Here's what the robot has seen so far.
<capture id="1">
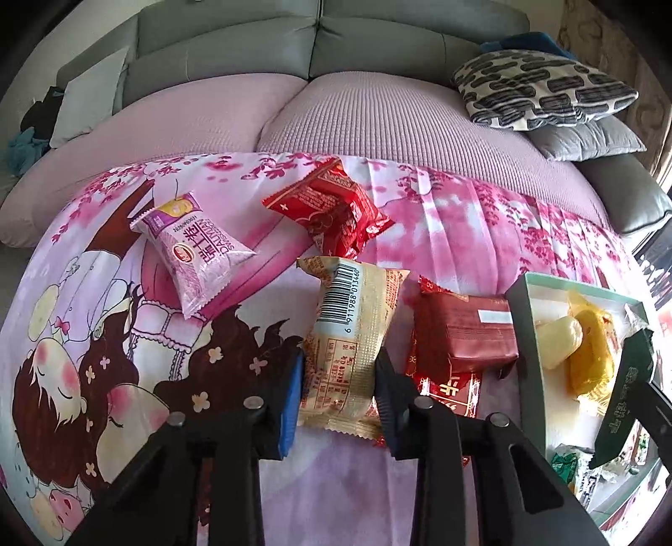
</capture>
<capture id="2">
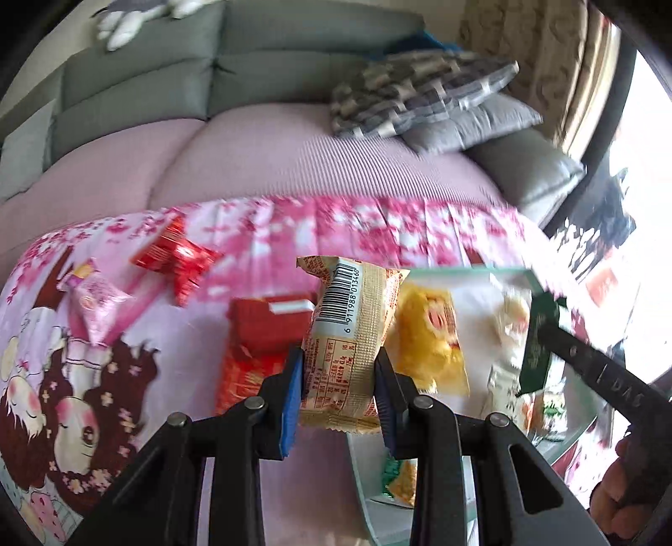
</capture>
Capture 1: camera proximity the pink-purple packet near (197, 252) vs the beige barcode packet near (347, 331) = the beige barcode packet
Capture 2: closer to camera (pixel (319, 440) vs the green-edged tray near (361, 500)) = the green-edged tray near (361, 500)
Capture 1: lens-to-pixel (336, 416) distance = 11.2 cm
